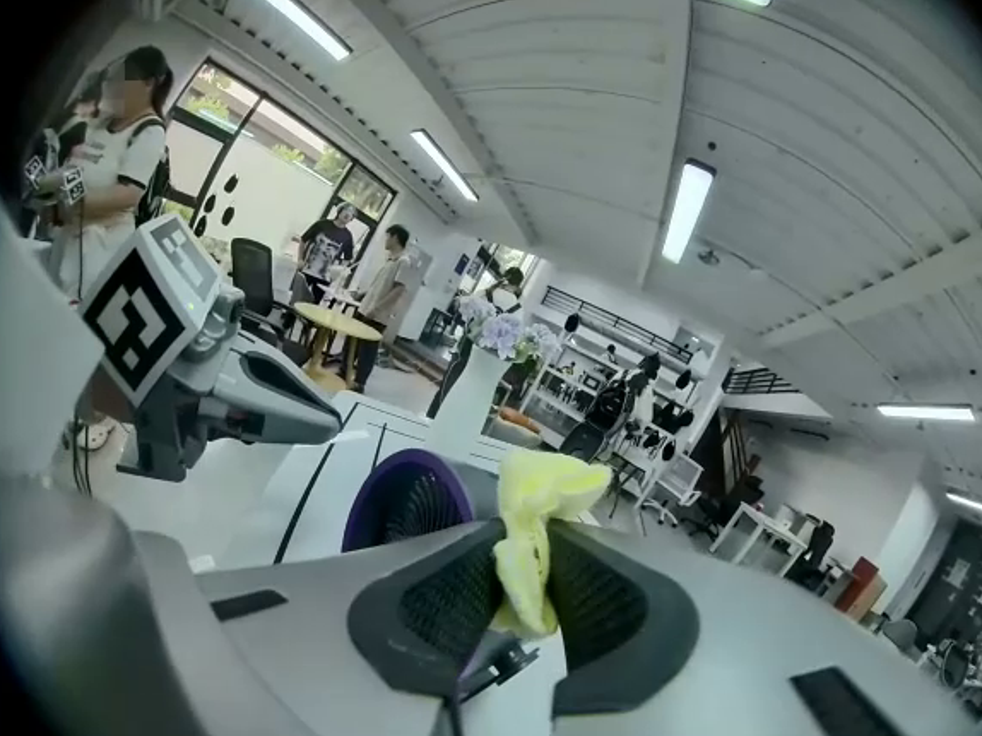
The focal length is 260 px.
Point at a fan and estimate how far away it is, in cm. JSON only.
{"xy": [416, 493], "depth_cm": 16.9}
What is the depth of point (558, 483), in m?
0.101
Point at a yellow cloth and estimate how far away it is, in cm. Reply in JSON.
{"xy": [539, 485], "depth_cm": 10.1}
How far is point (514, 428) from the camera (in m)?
2.629
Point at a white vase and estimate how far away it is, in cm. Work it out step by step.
Pixel: (462, 415)
Edges: (446, 394), (487, 415)
Size in pixels = sqrt((487 - 446)^2 + (415 - 394)^2) = 46 px
Physical size: about 8.3 cm
Distance from the camera = focal length * physical size / size in pixels = 260 * 8.3 / 46 = 46.9 cm
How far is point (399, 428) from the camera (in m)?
0.525
